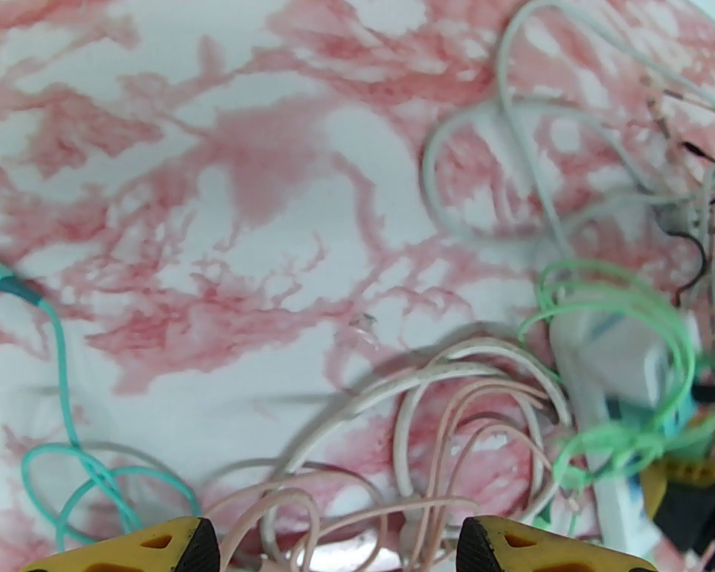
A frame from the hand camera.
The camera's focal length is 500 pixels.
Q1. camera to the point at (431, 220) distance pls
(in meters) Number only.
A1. 0.26

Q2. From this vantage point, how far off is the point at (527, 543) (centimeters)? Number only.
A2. 8

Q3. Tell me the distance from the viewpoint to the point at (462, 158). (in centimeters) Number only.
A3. 27

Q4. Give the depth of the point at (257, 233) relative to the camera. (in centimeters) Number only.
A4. 23

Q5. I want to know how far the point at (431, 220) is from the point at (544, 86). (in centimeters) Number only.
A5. 13

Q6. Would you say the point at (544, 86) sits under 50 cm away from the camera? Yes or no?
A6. yes

